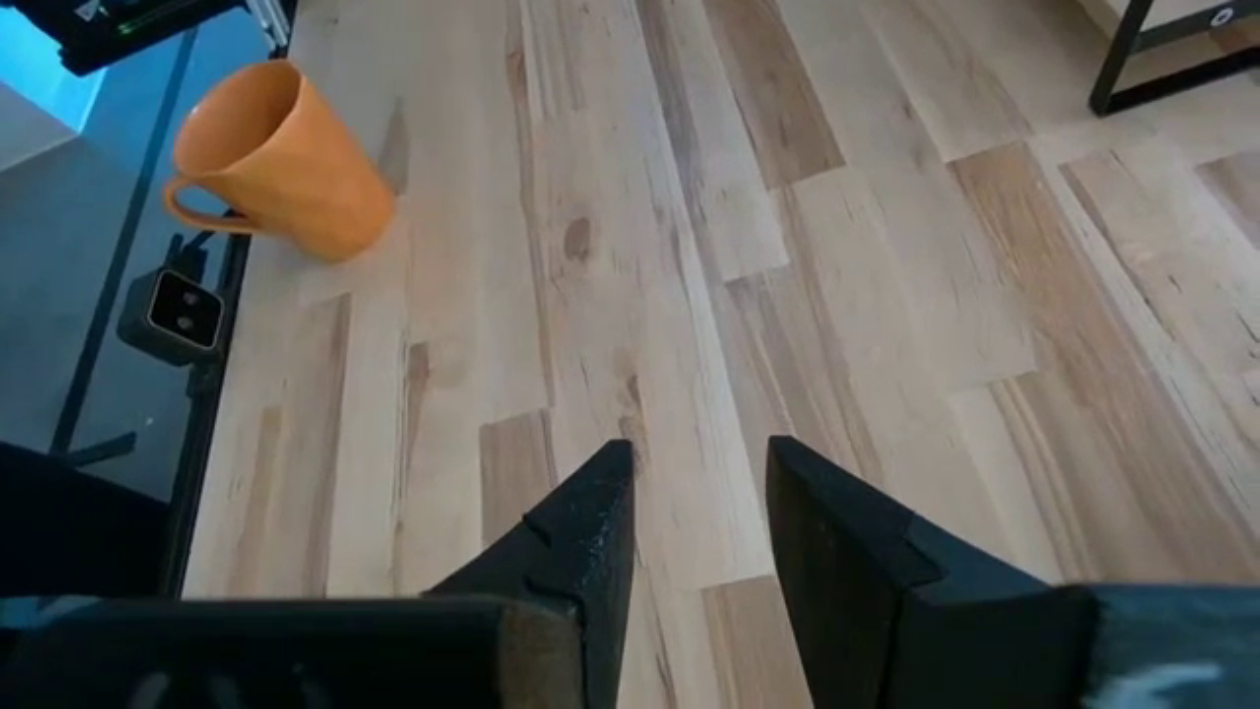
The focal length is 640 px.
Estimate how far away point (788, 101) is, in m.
0.372
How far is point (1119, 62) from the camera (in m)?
0.280
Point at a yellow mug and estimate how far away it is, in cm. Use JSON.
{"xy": [268, 150], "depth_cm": 34.0}
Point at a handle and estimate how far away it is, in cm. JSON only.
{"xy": [233, 225], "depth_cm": 40.5}
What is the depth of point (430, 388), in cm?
35.6
